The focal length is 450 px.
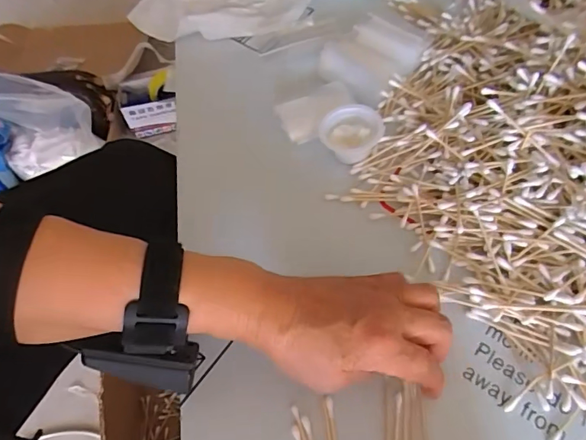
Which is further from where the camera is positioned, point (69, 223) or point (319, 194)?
point (319, 194)

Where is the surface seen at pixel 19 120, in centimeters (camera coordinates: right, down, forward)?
(-48.4, -17.5, 79.6)

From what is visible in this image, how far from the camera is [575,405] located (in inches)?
11.89

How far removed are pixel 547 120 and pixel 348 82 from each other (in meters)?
0.175

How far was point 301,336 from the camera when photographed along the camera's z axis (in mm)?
263

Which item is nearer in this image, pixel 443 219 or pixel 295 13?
pixel 443 219

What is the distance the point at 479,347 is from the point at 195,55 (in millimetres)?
412

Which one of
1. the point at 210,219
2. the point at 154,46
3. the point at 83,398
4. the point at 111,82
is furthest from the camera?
the point at 154,46

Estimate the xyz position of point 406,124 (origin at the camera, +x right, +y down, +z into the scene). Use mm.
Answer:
(104, -88, 414)

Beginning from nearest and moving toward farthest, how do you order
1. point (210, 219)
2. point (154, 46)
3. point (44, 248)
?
point (44, 248), point (210, 219), point (154, 46)

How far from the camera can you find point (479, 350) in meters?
0.329

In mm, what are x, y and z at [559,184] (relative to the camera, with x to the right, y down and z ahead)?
(204, -27, 345)

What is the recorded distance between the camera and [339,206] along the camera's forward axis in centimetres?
38.9

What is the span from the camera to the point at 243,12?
49.6cm

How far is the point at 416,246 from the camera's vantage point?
0.360m

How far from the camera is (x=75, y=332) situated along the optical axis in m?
0.259

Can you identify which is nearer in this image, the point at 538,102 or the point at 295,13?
the point at 538,102

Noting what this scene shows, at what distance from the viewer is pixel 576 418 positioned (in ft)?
0.987

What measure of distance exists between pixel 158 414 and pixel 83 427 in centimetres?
13.0

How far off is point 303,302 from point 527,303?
0.548ft

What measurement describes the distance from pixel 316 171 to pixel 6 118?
2.187 feet

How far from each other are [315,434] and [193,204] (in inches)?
8.81

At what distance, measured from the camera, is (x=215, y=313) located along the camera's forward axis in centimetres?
26.3
